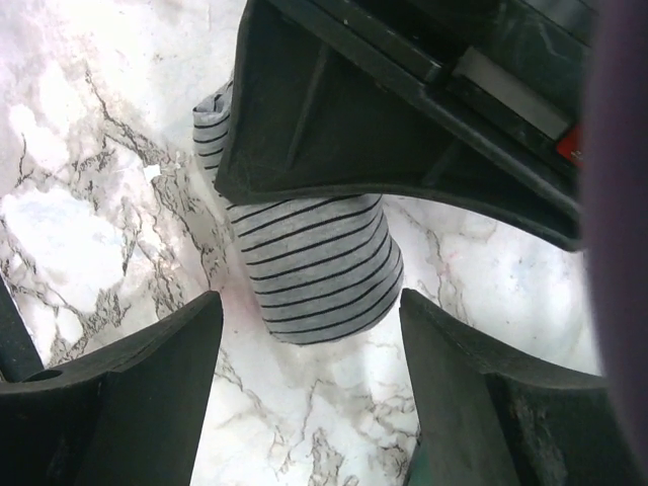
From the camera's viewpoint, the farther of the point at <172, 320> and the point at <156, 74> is the point at <156, 74>.
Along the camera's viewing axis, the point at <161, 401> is nine centimetres out.
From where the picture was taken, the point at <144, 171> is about seventeen centimetres away.
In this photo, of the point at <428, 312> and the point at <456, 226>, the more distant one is the point at <456, 226>.
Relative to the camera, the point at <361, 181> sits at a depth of twelve centimetres.
